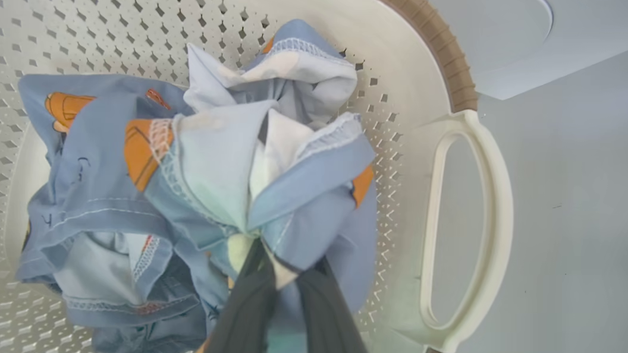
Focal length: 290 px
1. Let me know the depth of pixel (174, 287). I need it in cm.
17.3
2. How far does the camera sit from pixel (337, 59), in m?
0.136
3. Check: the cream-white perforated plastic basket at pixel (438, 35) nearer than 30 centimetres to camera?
Yep.
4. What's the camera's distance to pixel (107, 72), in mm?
188
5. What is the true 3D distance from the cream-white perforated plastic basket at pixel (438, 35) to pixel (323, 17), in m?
0.055
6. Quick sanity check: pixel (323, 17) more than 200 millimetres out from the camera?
Nope.
